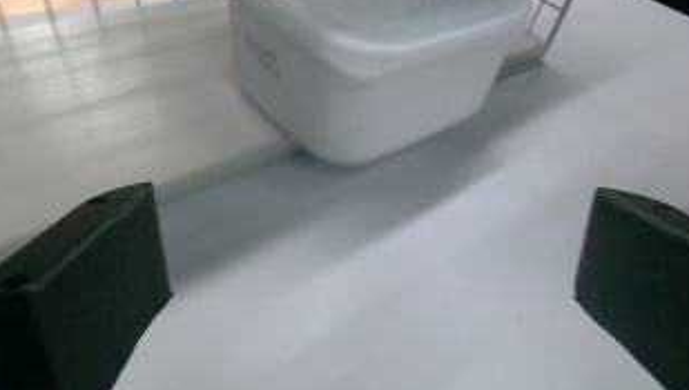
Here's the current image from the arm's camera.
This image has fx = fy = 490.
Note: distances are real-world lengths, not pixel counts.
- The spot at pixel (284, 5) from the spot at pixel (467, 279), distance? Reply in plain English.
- Approximately 0.136 m.
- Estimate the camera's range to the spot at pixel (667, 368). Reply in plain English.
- 0.077 m, roughly.
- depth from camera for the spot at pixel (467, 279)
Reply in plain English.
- Approximately 0.211 m.
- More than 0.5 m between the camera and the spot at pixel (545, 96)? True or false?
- false
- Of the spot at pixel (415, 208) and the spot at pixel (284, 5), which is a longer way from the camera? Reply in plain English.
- The spot at pixel (415, 208) is deeper.
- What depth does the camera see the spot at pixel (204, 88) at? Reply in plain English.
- I'd say 0.256 m.
